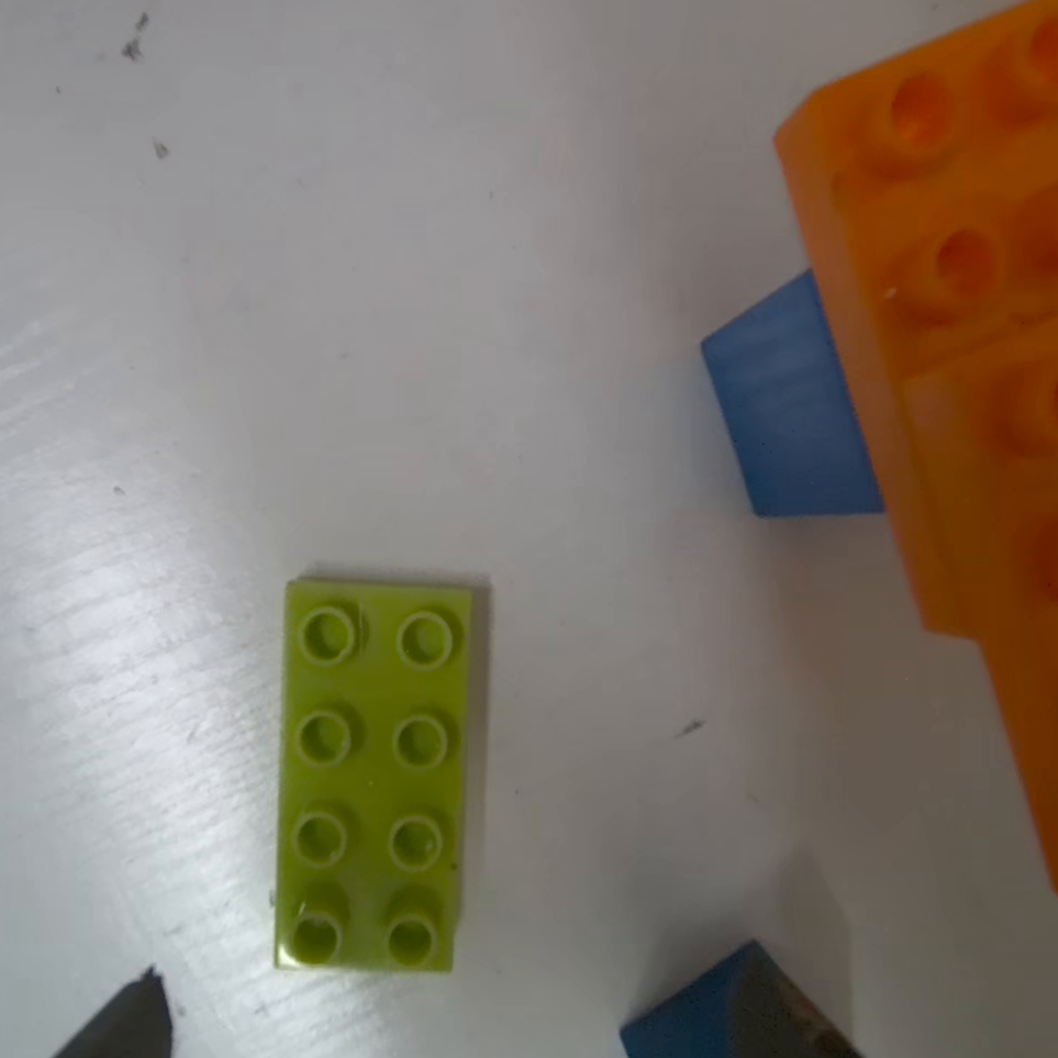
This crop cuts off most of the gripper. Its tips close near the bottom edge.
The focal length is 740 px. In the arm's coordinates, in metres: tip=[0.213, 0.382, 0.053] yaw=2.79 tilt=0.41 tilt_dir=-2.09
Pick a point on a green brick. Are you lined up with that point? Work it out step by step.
Green brick: at (377, 778)
Spot straight below the gripper: (427, 922)
Gap right in the picture ≈ -0.008 m
Gap up in the picture ≈ 0.023 m
Picture right, in the arm's axes = (cos(yaw), sin(yaw)) = (cos(2.79), sin(2.79)) = (-0.939, 0.344)
Picture up, in the arm's axes = (-sin(yaw), cos(yaw)) = (-0.344, -0.939)
Move = gap right · picture right + gap up · picture up = -0.008 · (-0.939, 0.344) + 0.023 · (-0.344, -0.939) = (0.000, -0.024) m
Target = tip + move = (0.213, 0.382) + (0.000, -0.024) = (0.213, 0.358) m
Distance to move = √(0.000² + (-0.024)²) = 0.024 m
Lined up (within 0.02 m)? 0.024 ≥ 0.02, so no
